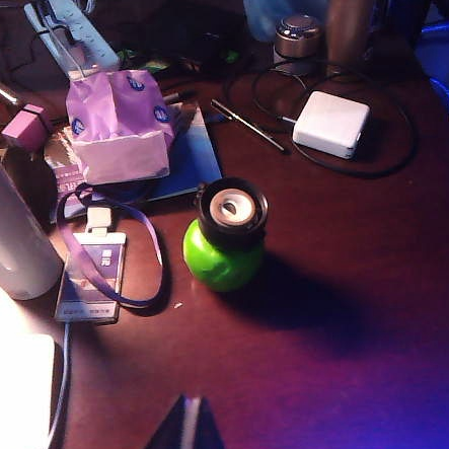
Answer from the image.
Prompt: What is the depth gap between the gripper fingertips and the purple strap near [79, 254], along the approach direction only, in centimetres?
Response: About 35 cm

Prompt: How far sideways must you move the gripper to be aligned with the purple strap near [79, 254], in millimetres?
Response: 164 mm left

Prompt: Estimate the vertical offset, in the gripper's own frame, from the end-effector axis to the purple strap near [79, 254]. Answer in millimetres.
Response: 196 mm down

